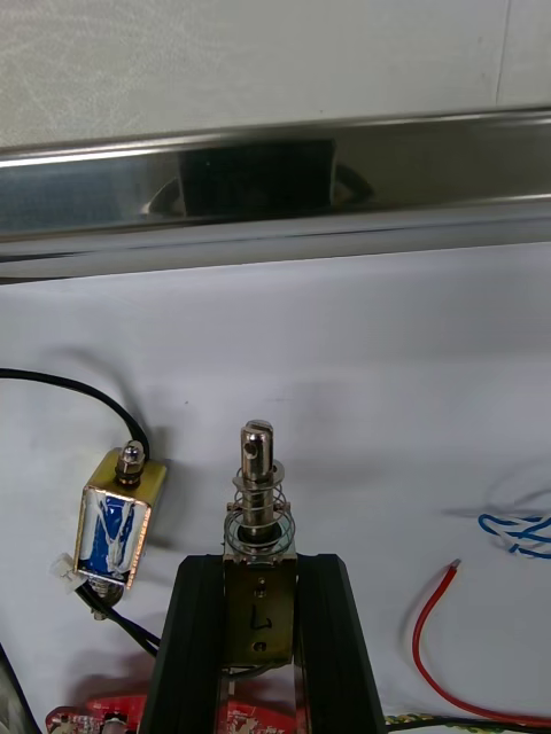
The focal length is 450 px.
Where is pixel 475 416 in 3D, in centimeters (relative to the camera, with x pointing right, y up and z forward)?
(5.2, -1.5, 11.1)

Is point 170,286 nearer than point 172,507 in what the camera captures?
Yes

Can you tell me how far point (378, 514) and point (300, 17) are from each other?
0.375 feet

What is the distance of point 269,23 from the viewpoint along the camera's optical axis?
80mm

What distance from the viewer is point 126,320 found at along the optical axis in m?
0.099

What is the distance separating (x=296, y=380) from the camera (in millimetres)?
105

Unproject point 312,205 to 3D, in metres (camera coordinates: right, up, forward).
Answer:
(0.007, 0.021, 0.063)

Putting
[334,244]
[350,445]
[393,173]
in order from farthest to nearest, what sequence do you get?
[350,445]
[334,244]
[393,173]

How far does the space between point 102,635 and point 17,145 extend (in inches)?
5.45

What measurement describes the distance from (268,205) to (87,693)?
171 mm

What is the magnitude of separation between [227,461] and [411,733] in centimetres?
13.7

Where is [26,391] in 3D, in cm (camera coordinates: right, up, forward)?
(-5.5, -0.8, 10.5)

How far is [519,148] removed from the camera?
0.198 ft

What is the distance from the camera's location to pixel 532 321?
0.333 feet

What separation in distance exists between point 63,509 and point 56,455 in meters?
0.017

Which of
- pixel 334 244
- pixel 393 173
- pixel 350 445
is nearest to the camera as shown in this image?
pixel 393 173

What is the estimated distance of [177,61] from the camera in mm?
82

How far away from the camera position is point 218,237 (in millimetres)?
67

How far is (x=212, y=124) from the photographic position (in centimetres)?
8.6

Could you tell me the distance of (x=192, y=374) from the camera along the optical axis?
0.342 ft

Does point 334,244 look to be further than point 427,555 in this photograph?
No

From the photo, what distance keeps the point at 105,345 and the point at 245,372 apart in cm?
3.2
